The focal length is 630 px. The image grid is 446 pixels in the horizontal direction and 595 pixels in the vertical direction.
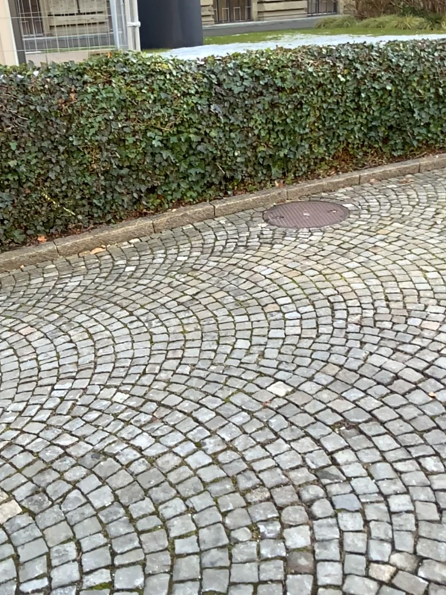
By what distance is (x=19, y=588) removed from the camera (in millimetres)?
2125

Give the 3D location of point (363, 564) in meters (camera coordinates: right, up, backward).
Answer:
(0.46, -0.86, -2.07)

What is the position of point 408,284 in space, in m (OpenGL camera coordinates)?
(1.19, 0.08, -4.01)

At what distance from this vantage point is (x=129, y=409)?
3.07 meters

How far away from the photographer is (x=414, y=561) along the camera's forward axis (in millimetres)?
2074

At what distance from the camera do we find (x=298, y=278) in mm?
4253

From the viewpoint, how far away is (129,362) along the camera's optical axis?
348 cm

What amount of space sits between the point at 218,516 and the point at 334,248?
2738 millimetres

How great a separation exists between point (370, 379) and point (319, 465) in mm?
695

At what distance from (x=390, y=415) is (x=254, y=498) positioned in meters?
0.79

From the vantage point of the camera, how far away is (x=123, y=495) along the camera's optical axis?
2507mm

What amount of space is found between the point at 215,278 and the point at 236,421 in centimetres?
164

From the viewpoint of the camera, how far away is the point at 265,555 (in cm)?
215

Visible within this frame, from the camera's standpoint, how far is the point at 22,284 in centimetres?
466

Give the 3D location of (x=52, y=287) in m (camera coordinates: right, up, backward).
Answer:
(-1.24, 0.07, -4.55)

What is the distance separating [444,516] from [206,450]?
980mm

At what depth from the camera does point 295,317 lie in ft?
12.3
